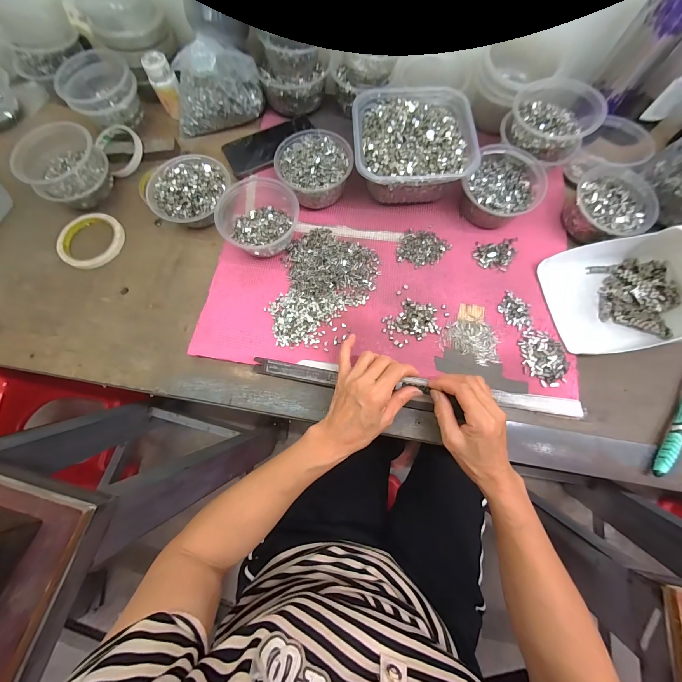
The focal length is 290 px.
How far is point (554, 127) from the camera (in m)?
0.397
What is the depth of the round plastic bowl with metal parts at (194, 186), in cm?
45.2
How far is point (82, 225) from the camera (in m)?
0.464
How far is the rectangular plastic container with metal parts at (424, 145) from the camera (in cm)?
45.9
